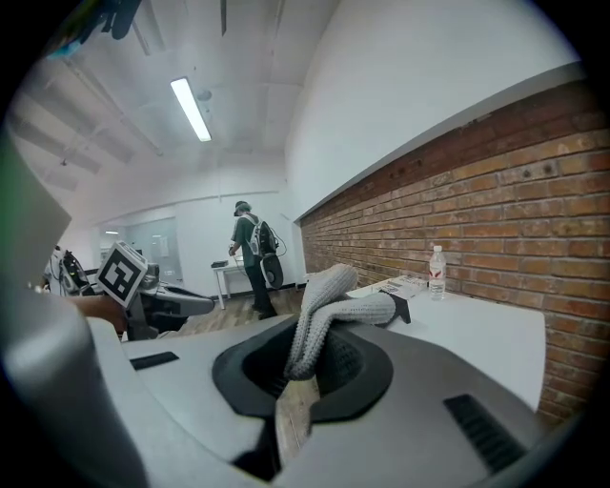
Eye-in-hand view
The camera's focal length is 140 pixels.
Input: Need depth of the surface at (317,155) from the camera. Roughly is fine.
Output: about 136 centimetres
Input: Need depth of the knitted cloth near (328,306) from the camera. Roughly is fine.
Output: about 9 centimetres
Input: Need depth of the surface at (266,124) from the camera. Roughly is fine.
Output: about 214 centimetres
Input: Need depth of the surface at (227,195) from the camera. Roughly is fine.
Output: about 273 centimetres
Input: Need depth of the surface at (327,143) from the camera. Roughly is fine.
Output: about 113 centimetres
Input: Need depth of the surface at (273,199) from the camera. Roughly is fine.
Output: about 298 centimetres
